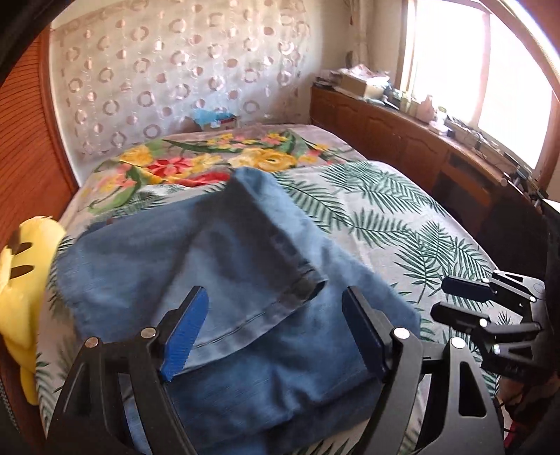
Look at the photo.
From where the picture was taken, pixel x=100, y=245 is about 0.147 meters away.
Pixel x=207, y=334 and pixel x=308, y=410 sit about 0.087 meters from each other.
Pixel x=336, y=188 sits 0.337 meters from the camera.
By my estimate, pixel x=207, y=334 is 0.131 meters from the camera.
Between pixel x=240, y=338 and pixel x=391, y=153, the nearer to the camera turns out to be pixel x=240, y=338.
Looking through the camera, pixel x=308, y=410 is about 0.106 meters away.
Pixel x=320, y=376 is at a depth of 0.121 meters.
Pixel x=391, y=153 and pixel x=320, y=376 sit about 1.534 meters from each other.
